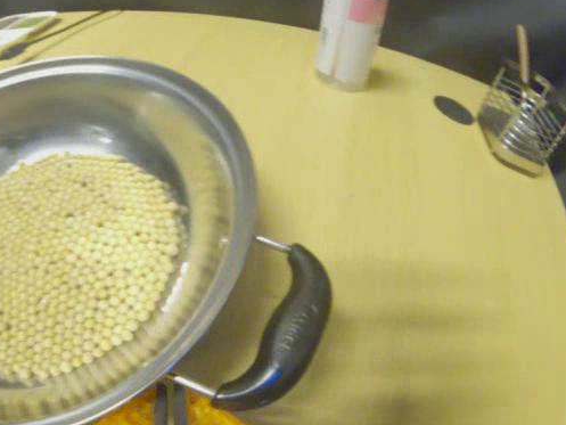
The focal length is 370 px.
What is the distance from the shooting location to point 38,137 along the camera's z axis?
0.22 meters

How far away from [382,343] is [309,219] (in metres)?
0.11

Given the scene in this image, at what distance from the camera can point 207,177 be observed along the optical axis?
0.20 metres

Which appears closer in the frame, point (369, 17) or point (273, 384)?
point (273, 384)

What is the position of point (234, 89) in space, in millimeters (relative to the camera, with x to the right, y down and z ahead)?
(-44, -145, 357)

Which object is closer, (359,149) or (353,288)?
(353,288)

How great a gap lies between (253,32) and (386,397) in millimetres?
506

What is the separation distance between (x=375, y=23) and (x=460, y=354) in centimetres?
33.1

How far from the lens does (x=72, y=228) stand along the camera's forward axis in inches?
7.77

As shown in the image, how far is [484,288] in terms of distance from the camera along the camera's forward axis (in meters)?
0.25

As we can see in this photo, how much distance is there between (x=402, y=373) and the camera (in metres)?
0.19

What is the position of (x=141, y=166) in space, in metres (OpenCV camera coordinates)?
(-0.094, -0.036, 0.230)

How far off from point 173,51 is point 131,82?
0.767ft

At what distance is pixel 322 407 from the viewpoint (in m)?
0.17

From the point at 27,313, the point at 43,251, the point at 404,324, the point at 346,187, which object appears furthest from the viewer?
the point at 346,187

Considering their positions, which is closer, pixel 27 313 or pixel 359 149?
pixel 27 313

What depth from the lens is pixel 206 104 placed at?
0.20m

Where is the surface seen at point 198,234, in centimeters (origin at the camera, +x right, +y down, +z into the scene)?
(-4.6, 1.3, 19.6)

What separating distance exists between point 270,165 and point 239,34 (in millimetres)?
295

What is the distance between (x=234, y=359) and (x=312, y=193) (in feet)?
0.49

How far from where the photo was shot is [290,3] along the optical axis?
467 mm

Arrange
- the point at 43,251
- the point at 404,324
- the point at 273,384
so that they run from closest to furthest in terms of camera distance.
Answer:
the point at 273,384
the point at 43,251
the point at 404,324

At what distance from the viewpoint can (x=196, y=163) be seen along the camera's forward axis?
0.20m
